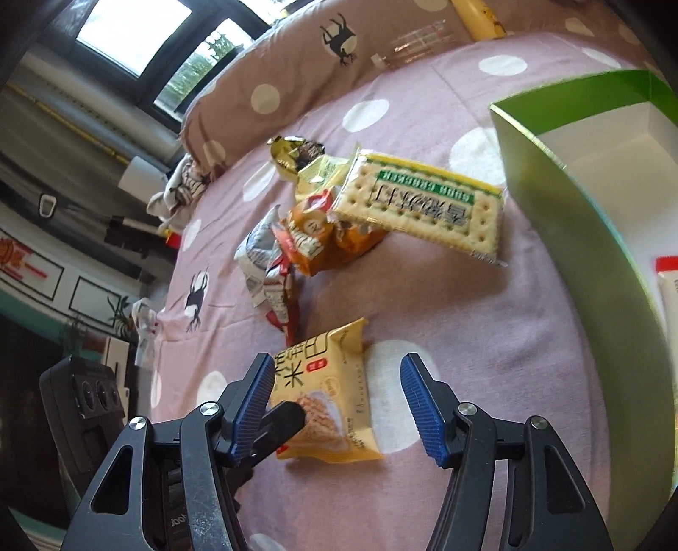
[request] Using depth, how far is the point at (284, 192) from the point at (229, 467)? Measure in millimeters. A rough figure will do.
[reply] 312 millimeters
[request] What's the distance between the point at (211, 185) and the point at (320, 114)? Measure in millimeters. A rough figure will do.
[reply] 324 millimeters
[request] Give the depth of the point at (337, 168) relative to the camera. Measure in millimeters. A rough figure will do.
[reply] 203 millimeters
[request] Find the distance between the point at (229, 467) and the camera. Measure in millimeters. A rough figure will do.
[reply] 62 millimeters
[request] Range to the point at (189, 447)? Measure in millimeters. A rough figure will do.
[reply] 56 millimeters
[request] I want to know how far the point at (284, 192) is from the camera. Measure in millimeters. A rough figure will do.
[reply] 315 millimeters
